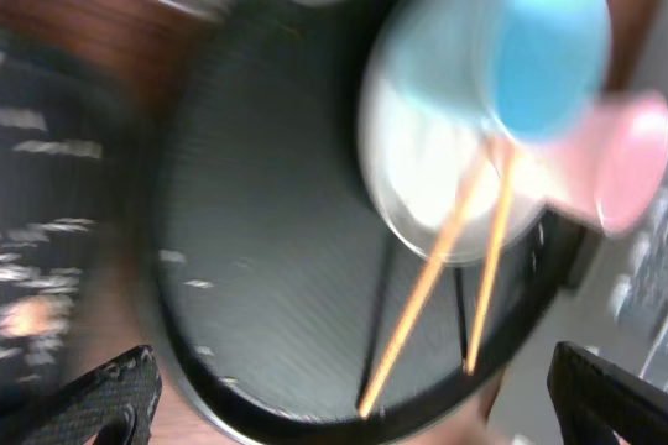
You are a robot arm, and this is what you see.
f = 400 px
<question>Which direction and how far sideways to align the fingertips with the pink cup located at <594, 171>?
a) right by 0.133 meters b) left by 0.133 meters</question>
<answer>a) right by 0.133 meters</answer>
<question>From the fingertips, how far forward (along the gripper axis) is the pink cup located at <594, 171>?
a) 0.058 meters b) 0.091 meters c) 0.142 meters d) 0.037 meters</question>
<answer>c) 0.142 meters</answer>
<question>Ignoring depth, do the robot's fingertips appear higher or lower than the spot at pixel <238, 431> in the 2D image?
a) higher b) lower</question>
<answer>a) higher</answer>
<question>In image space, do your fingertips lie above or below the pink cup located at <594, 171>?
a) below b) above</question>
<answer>a) below</answer>
